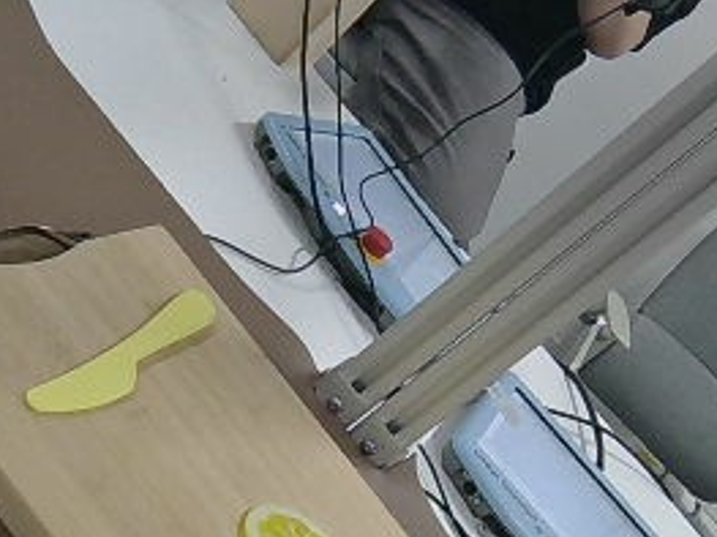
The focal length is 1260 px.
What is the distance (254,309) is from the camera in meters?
0.767

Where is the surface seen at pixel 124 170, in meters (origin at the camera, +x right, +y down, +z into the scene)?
(-0.143, -0.059, 0.775)

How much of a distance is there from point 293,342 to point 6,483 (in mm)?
295

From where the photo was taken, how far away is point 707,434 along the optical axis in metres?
2.343

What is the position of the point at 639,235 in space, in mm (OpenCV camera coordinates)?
(148, -17, 672)

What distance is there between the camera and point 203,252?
775 millimetres

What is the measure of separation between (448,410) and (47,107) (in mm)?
297

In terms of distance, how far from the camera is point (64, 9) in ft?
3.661

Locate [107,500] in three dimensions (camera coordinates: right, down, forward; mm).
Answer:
(-109, 100, 537)

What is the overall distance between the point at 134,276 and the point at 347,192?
56.6cm

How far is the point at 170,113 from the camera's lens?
1.135 metres

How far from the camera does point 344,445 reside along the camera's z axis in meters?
0.730

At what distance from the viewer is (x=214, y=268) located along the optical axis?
770 mm

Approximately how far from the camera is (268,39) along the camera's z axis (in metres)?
1.406

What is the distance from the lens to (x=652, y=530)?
48.20 inches
